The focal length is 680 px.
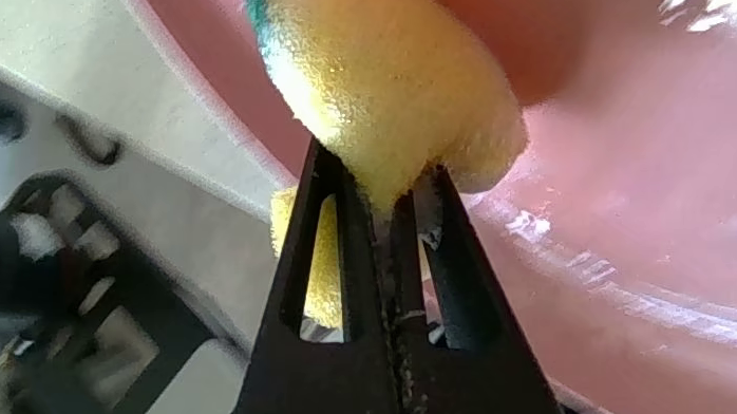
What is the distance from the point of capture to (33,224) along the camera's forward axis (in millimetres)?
538

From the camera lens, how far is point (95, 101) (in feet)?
1.612

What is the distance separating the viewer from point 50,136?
1.995 meters

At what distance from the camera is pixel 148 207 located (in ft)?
5.986

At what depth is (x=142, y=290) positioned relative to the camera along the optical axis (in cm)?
53.0

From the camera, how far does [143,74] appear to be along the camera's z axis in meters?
0.462

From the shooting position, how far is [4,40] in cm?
53.3

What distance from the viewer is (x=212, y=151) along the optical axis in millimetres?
444
